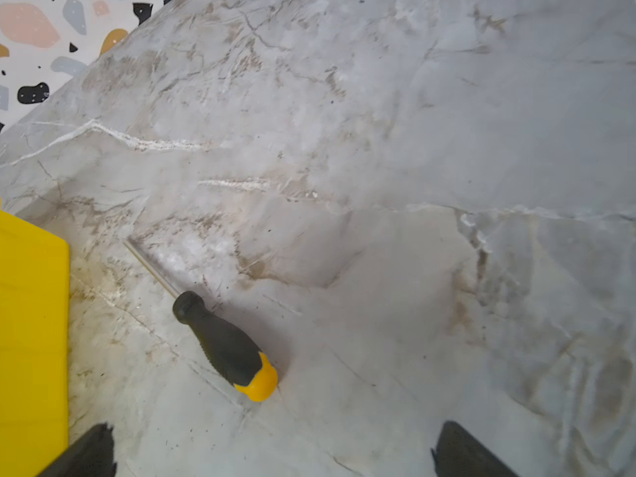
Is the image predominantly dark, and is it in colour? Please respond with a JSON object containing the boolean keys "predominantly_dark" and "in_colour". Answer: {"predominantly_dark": false, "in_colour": true}
Work out how far the screwdriver located at (224, 345) is from the camera's viewpoint. [centimetres] A rough figure will do. Answer: 18
I need the actual distance from the surface at (137, 83) to the screwdriver located at (224, 345), not the on-screen one. [centimetres] A rough figure will do. Answer: 32
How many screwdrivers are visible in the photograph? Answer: One screwdriver
Determine whether the surface at (591, 258) or the bin located at (16, 342) is closer to the camera. Answer: surface at (591, 258)
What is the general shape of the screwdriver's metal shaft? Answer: Long, thin and straight
